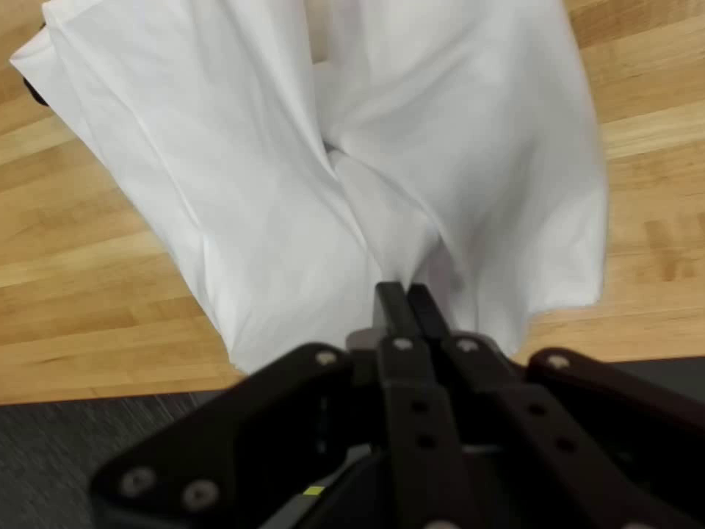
> What depth does the camera see pixel (448, 347) at?
A. 2.8 inches
B. 5.1 inches
B
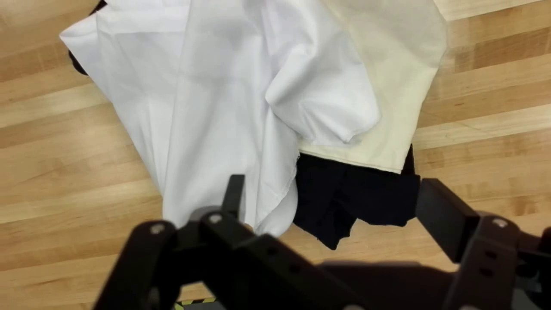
> What depth does the camera see pixel (382, 283) at?
A. 7.1 inches
B. 3.4 inches
B
